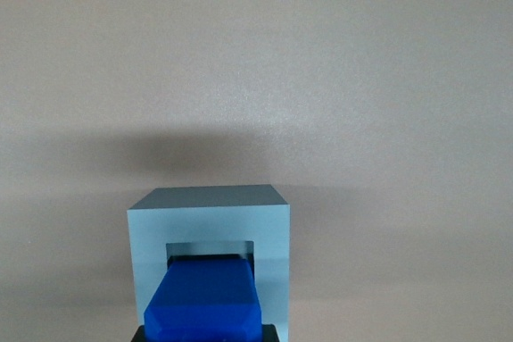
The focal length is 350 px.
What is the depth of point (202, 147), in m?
0.260
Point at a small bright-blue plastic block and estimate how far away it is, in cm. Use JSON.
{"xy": [202, 314], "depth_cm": 13.7}
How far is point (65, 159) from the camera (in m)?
0.261
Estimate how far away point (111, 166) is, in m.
0.262
